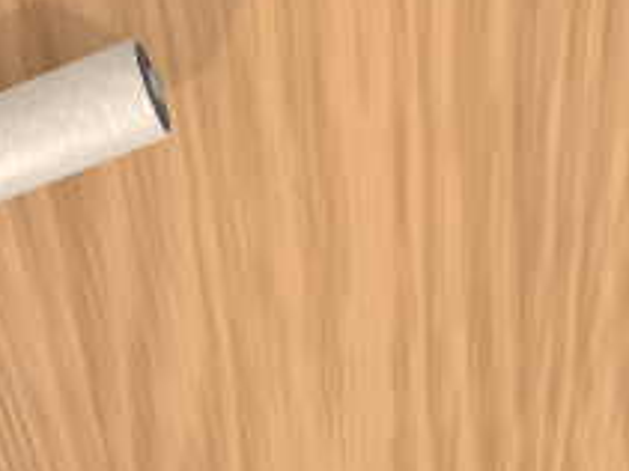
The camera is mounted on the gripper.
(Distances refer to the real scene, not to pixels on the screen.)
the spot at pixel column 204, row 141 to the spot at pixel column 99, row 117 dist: 1.3 in
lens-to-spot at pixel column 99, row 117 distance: 6.9 in
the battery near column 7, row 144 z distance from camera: 6.8 in
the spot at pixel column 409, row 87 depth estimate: 8.0 in
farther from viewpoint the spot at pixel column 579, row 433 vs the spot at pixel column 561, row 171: The spot at pixel column 579, row 433
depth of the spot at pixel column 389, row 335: 9.1 in
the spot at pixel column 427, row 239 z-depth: 8.7 in
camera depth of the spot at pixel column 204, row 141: 7.9 in
